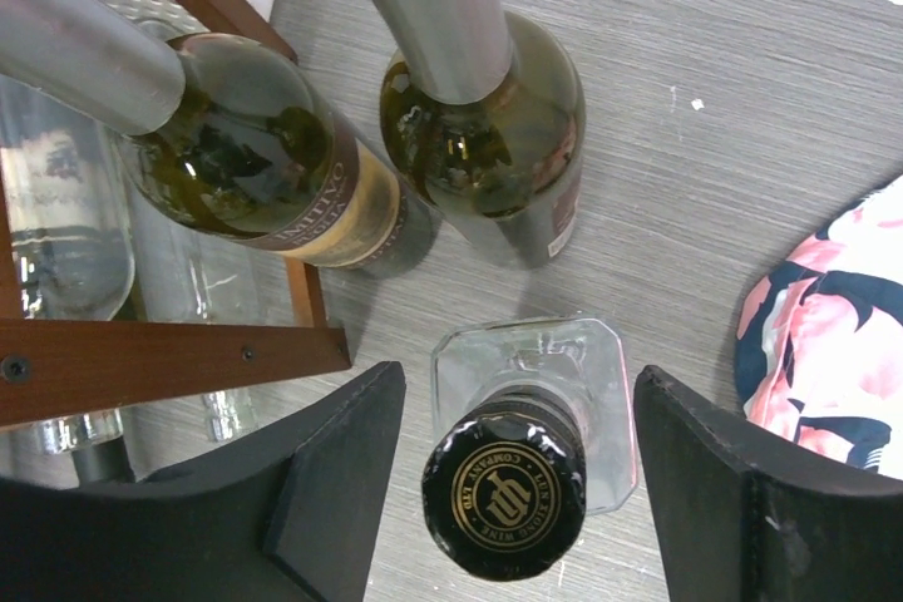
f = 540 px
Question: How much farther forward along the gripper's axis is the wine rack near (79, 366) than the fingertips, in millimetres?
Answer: 10 mm

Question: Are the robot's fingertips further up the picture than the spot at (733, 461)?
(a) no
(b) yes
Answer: b

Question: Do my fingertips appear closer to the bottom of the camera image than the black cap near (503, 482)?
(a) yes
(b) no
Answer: b

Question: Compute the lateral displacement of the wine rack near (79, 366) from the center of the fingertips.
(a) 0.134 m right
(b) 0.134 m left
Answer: b

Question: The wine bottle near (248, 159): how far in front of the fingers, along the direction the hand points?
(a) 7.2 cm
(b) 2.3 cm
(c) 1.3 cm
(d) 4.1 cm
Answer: a

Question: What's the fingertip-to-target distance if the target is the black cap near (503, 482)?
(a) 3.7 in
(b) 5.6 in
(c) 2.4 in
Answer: c

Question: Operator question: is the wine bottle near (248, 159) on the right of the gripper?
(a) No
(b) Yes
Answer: a

